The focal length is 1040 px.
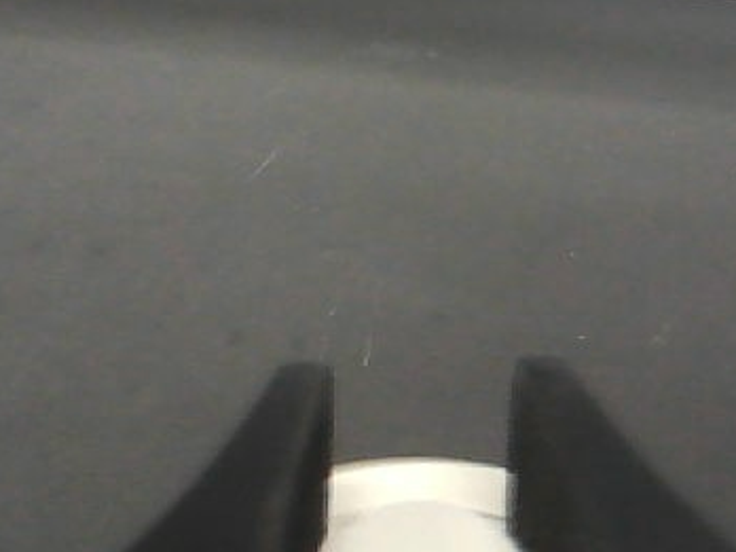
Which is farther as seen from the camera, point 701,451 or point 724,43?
point 724,43

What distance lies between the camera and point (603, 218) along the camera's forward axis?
1.229 ft

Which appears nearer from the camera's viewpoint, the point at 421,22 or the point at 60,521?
the point at 60,521

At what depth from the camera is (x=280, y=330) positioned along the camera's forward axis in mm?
322

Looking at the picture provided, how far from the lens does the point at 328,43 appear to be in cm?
54.6

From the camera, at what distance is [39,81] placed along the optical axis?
512mm

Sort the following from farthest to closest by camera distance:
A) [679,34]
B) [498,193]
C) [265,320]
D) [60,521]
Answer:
[679,34], [498,193], [265,320], [60,521]

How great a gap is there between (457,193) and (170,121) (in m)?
0.144

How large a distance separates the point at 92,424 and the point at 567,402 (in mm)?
207

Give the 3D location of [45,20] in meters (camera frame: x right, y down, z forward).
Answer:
(-0.180, -0.144, 0.592)

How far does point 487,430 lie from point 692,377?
0.063 meters

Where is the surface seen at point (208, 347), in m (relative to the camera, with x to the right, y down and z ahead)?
(-0.047, 0.021, 0.316)

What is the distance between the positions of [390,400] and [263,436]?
0.193 meters

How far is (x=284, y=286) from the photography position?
0.343 metres

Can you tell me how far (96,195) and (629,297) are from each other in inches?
7.99

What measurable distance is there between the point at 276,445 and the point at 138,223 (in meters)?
0.299

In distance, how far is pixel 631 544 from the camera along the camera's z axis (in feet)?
0.268

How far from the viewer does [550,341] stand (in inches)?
12.29

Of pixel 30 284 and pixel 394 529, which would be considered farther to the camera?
pixel 30 284

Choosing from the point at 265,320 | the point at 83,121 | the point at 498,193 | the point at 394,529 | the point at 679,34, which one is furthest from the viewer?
the point at 679,34

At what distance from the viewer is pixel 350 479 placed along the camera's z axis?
25.5cm

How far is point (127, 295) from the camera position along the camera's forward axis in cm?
34.3

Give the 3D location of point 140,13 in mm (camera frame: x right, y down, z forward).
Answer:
(-129, -150, 598)
